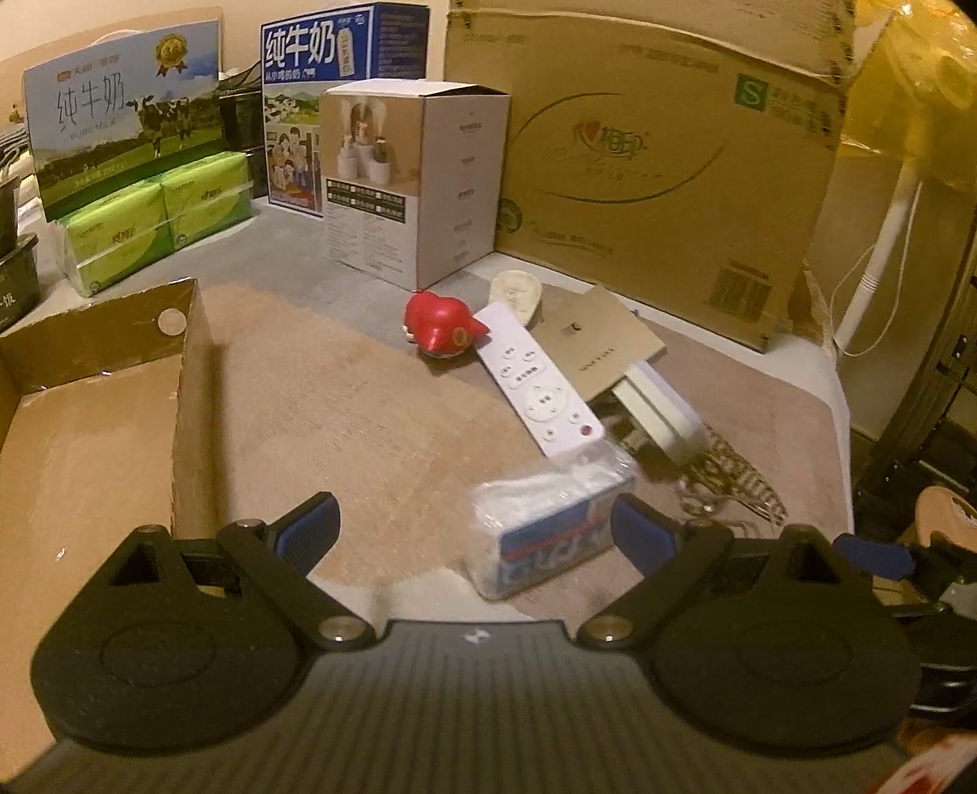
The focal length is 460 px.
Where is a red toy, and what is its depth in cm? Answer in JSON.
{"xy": [443, 326], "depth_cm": 31.3}
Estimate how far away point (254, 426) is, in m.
0.269
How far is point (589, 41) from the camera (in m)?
0.313
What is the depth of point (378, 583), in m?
0.203
